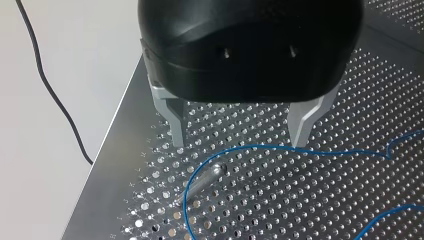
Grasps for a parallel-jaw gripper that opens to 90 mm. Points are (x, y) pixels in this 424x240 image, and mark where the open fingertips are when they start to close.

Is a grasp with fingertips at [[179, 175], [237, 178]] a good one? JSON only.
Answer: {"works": true}

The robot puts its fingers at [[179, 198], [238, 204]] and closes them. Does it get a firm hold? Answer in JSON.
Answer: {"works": false, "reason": "slips"}

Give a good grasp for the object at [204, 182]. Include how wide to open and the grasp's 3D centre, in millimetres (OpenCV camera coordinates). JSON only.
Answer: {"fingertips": [[192, 165], [221, 191]], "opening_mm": 33, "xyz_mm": [-7, 42, 261]}

